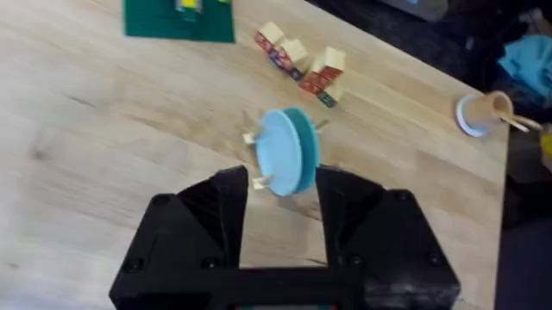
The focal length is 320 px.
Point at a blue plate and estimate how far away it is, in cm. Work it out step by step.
Location: (277, 143)
Edges: (272, 110), (285, 194)
Apparent size = sqrt((285 - 272)**2 + (194 - 110)**2) = 85 px
Real size ~ 11.1 cm
Distance from the camera = focal length * real size / apparent size = 320 * 11.1 / 85 = 41.8 cm
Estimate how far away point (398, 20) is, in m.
1.786
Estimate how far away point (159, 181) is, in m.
0.429
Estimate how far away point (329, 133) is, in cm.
52.4
